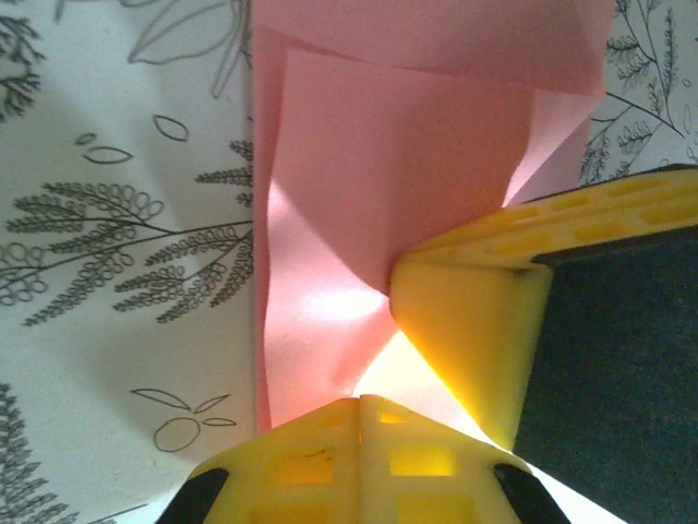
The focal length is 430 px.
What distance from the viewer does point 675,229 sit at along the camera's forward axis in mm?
61

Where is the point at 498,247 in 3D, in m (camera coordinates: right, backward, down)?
(0.027, -0.079, -0.003)

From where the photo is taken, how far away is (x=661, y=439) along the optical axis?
0.208 feet

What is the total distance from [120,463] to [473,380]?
0.07 meters

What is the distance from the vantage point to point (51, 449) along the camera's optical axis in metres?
0.07

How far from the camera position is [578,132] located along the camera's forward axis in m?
0.12

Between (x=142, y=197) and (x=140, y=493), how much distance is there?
59 mm

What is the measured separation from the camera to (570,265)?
61mm

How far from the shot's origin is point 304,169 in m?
0.08

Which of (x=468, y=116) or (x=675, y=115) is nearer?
(x=468, y=116)

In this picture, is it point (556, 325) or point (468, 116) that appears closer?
point (556, 325)

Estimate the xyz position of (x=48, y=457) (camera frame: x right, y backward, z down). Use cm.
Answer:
(-5.3, -7.3, 3.4)

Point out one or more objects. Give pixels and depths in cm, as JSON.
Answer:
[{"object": "pink paper", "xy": [382, 174], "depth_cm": 8.9}]

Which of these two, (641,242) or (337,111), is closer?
(641,242)

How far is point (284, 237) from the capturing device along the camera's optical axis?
8.2 centimetres

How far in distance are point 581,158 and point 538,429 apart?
0.09 metres

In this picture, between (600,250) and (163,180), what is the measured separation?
6.9 cm

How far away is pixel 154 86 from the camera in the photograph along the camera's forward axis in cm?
6.5
